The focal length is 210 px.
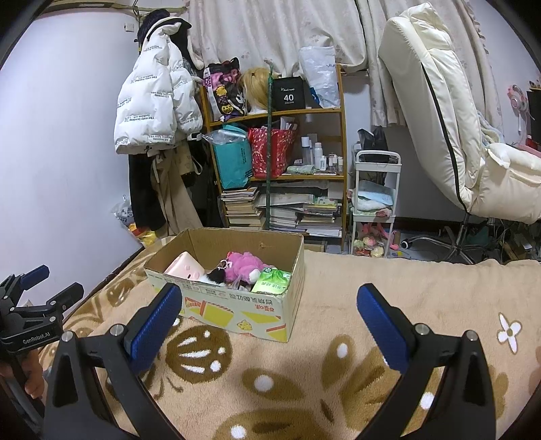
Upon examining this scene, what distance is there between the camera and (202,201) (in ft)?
4.10

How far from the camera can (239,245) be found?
0.39 metres

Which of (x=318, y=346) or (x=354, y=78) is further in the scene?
(x=354, y=78)

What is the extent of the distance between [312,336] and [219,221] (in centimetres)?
107.3

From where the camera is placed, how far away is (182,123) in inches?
33.67

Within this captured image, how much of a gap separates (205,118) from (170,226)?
2.129 ft

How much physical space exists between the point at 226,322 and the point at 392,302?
0.29 meters

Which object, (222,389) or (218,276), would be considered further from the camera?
(218,276)

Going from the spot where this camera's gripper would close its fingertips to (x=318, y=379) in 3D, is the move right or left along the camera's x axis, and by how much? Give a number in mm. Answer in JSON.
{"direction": "right", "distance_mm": 65}

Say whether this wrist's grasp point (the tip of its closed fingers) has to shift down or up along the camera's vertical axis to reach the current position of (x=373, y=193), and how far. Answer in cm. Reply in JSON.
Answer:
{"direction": "up", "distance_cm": 18.0}

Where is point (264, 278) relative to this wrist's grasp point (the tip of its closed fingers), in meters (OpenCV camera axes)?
(-0.008, 0.041, 0.165)

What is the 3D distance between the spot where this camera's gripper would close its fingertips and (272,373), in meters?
0.20

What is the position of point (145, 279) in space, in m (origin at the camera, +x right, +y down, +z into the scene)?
(-0.316, 0.138, 0.452)

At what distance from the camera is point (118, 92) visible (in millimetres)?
871

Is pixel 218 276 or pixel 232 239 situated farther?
pixel 232 239

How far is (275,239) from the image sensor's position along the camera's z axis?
36.4 cm

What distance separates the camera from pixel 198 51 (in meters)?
0.88

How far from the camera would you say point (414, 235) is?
1.10 metres

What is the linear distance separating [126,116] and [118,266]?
37.11 inches

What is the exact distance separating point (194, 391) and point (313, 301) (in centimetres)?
25.4

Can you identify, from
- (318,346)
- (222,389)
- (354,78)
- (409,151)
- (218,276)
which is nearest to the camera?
(222,389)

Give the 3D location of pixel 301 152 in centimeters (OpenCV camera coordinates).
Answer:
(18.1, -40.7, 112.1)

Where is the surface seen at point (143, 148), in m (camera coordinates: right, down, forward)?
(-0.577, -0.349, 0.786)

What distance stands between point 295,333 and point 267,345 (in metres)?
0.05

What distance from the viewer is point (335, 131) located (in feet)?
3.48

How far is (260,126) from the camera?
0.96 meters

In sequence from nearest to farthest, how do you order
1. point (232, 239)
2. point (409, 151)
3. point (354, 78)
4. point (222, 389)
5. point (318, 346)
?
point (222, 389) → point (318, 346) → point (232, 239) → point (354, 78) → point (409, 151)
